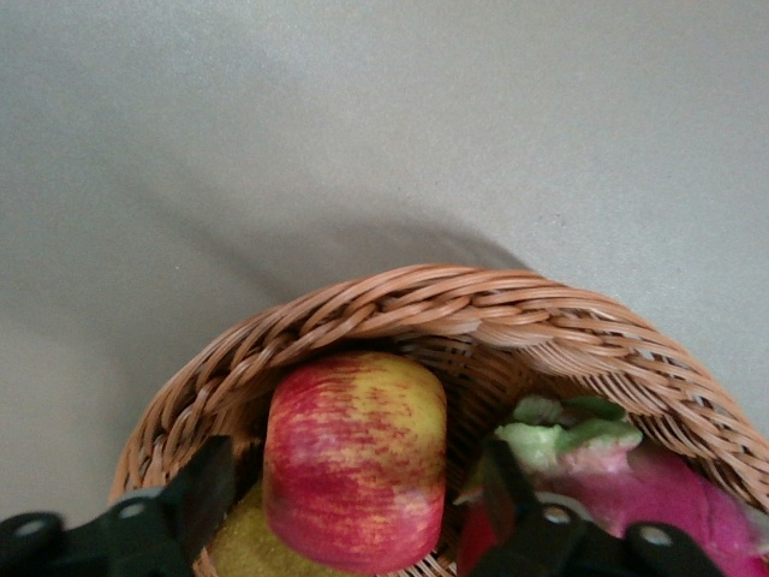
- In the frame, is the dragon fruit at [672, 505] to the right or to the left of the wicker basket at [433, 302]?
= right
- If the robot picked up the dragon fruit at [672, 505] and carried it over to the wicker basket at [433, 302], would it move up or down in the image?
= up
